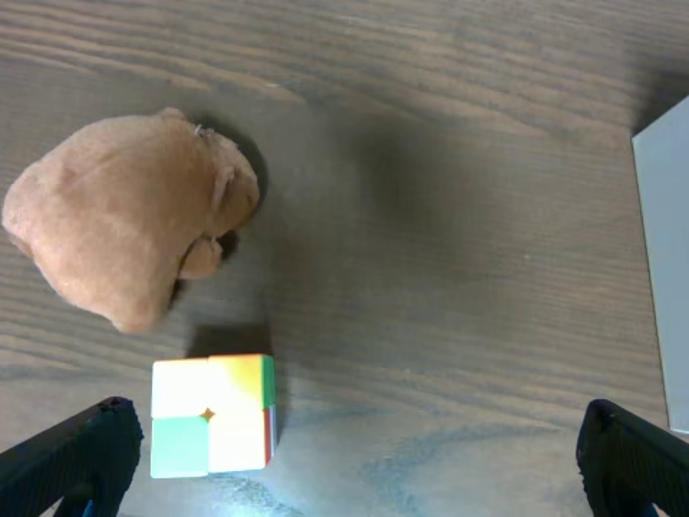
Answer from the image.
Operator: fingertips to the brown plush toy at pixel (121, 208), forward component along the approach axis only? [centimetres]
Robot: 11.1
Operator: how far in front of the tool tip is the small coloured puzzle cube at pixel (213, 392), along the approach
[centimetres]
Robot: 8.8
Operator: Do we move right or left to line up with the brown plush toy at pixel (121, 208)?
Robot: left
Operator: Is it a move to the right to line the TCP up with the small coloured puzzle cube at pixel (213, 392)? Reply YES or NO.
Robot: NO
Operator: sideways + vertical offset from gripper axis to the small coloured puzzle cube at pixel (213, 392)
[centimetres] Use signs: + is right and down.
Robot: [-6.1, 7.1]
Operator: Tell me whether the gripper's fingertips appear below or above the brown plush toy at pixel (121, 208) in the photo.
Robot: below
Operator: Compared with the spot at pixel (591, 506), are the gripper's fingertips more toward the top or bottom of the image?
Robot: top
